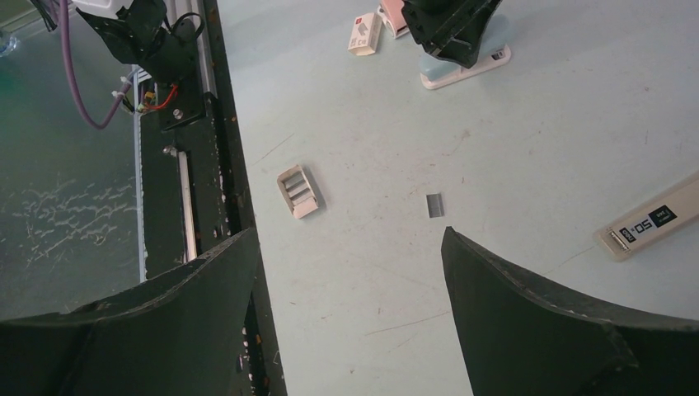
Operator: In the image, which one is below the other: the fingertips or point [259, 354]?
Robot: Point [259, 354].
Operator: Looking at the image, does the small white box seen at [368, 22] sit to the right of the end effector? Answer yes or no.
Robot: yes
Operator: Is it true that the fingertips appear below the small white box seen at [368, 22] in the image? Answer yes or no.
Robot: Yes.
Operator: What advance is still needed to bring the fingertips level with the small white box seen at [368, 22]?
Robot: 0.39 meters.
